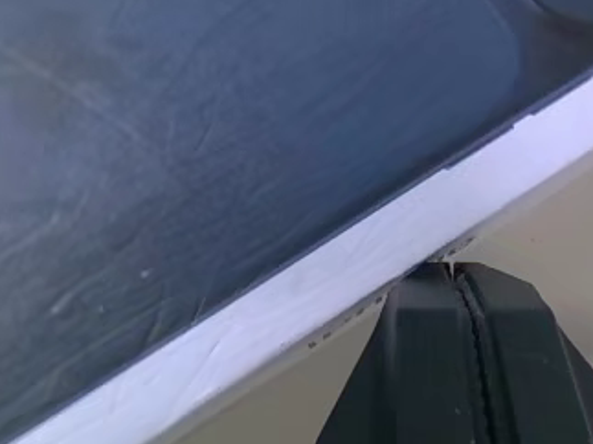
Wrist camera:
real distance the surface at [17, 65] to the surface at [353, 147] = 4.4 cm
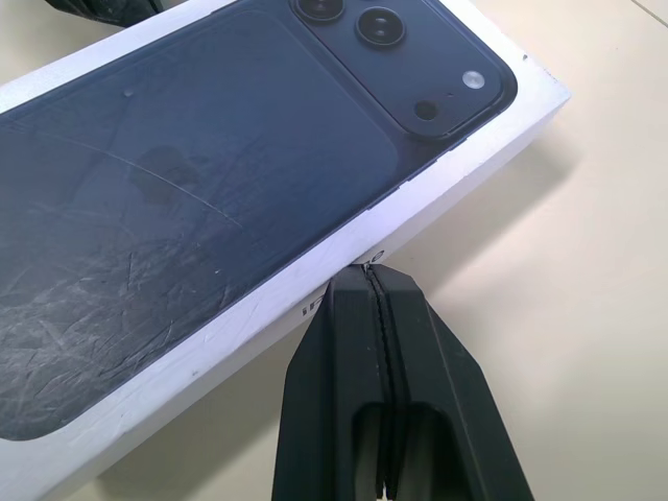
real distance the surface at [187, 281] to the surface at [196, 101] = 4.9 cm
